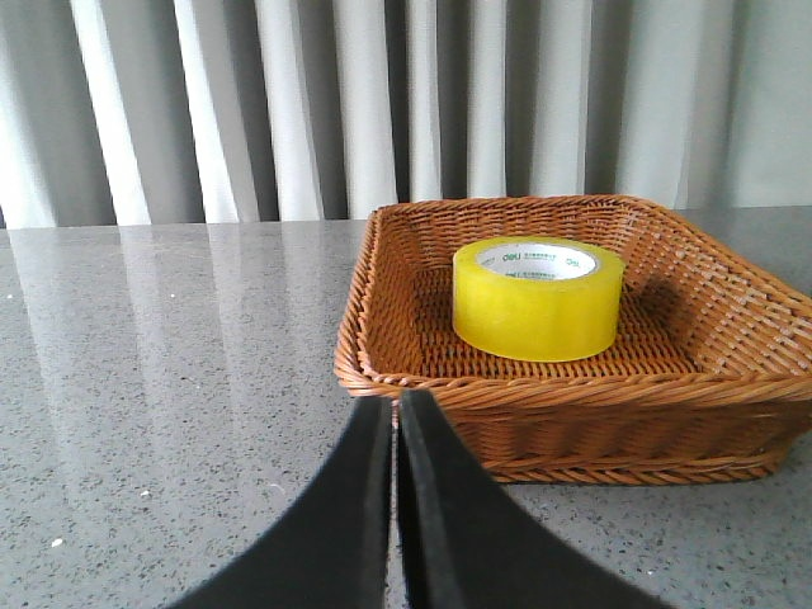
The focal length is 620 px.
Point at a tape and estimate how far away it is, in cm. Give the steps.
Pixel: (537, 298)
Opposite edges: (453, 299), (618, 299)
Size in pixels = 618 − 453 = 165 px
Actual size ≈ 10.6 cm
Distance = focal length × actual size ÷ size in pixels = 620 × 10.6 ÷ 165 = 39.8 cm
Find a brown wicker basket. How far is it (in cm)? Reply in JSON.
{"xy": [698, 396], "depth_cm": 25.3}
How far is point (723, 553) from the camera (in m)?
0.26
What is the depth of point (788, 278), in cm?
54.9
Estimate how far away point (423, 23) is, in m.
0.69
